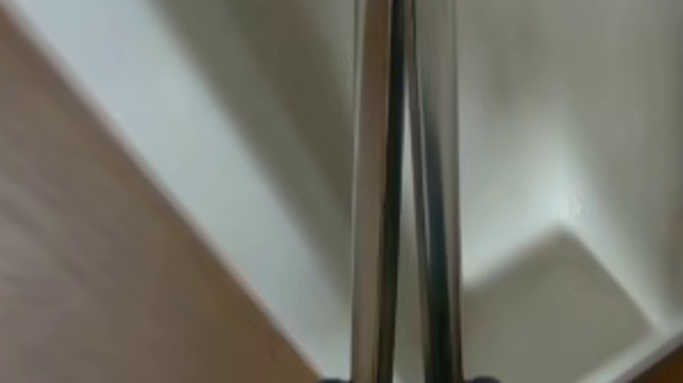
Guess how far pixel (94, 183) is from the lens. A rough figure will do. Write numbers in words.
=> Nineteen centimetres
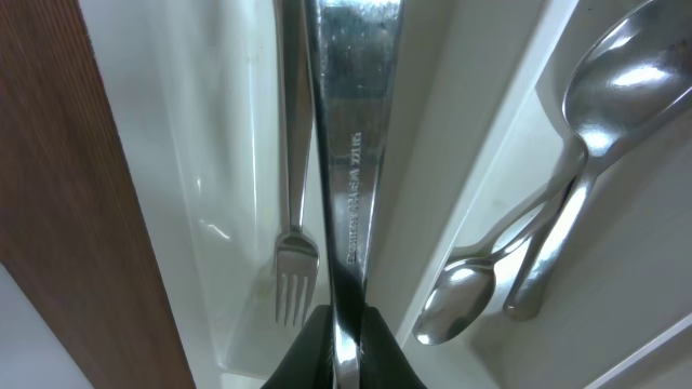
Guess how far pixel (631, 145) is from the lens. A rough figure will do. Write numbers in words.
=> Fourteen centimetres
